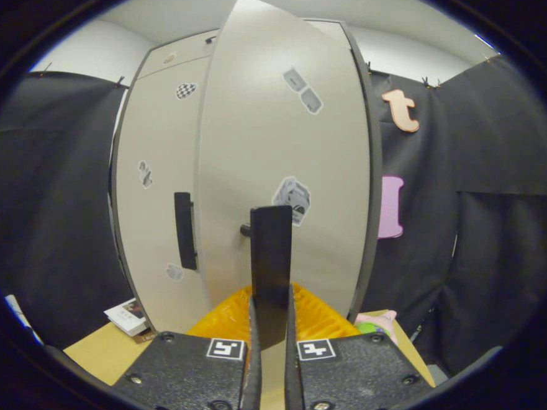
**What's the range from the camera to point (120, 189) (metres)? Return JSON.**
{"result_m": 0.340}

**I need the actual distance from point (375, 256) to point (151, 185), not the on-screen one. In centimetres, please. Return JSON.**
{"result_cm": 97.3}

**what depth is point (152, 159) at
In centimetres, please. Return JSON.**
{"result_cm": 32.5}

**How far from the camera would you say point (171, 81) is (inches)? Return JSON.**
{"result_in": 12.3}

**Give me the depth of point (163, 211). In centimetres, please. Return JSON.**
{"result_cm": 33.5}

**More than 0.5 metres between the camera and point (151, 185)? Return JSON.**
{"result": false}

